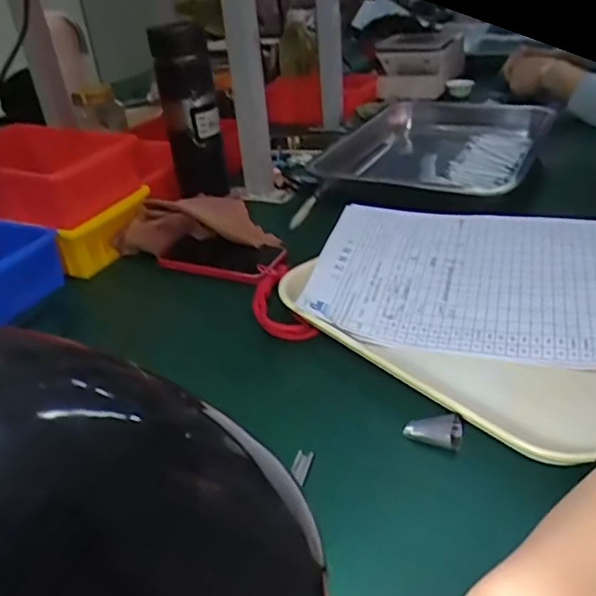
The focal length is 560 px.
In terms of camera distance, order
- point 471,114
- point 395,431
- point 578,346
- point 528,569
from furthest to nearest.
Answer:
point 471,114 > point 395,431 > point 578,346 > point 528,569

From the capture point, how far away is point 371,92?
3.340ft

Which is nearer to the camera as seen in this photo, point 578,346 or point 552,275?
point 578,346

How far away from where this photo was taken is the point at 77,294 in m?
0.57

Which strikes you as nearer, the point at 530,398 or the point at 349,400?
the point at 530,398

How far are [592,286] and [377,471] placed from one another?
239 mm

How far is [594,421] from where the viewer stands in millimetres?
370

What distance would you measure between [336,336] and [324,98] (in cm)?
61.6

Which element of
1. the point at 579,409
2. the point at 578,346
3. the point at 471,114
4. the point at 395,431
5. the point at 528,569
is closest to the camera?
the point at 528,569

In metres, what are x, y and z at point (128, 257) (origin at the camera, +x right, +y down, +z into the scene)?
(-0.195, -0.047, 0.639)

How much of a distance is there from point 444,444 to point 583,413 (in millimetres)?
102

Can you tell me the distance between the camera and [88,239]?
1.911 ft

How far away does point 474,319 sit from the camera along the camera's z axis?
1.508ft

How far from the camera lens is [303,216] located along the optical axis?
65.8 cm

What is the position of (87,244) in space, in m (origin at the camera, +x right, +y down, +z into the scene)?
(-0.221, -0.056, 0.584)

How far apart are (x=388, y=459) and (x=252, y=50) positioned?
48.0cm

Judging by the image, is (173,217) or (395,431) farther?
(173,217)

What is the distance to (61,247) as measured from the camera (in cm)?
57.8

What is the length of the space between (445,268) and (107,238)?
35.8cm

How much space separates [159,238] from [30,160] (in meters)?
0.22

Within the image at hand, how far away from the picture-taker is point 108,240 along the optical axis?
0.61 metres

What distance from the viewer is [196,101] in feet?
2.06

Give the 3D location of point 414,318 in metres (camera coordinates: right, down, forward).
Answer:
(0.099, 0.017, 0.474)
